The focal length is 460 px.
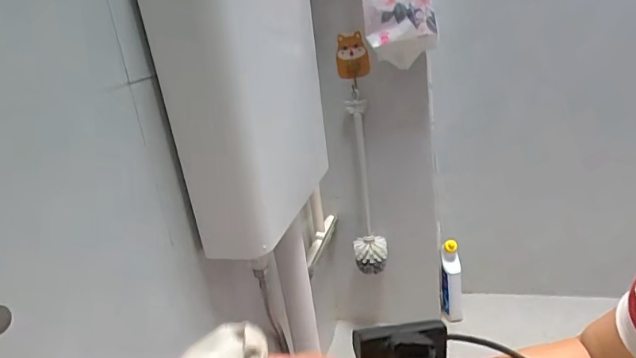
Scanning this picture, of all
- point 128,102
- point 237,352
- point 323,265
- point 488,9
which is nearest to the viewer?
point 237,352

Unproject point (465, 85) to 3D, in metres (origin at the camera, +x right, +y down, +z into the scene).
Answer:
(0.380, -0.241, 1.197)

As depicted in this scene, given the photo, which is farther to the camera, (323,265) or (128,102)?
(323,265)

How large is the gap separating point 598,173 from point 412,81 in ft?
2.293

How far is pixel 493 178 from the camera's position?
50.19 inches

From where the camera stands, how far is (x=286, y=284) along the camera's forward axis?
0.763 meters

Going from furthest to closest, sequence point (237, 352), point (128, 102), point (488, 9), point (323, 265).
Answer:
point (323, 265) > point (488, 9) > point (128, 102) > point (237, 352)

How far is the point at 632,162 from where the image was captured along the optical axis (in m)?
1.366

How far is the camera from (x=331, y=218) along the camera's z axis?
1137 millimetres

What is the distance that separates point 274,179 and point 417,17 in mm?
468

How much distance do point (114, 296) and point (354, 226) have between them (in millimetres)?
768

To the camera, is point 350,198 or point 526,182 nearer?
point 350,198

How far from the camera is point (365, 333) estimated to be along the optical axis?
0.350 meters

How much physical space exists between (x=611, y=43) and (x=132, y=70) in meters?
1.355

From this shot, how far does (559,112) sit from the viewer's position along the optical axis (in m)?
1.346

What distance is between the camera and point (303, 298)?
778 mm

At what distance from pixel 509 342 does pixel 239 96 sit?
0.869 meters

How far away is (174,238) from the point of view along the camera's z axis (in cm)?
57.1

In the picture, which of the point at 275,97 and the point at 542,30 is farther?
the point at 542,30

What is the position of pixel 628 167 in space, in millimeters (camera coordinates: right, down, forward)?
(916, -34, 1368)

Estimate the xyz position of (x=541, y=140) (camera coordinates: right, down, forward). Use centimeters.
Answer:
(64.1, -11.1, 133.2)

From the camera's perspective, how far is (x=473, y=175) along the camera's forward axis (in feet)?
4.456

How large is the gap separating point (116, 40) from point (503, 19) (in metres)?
0.984
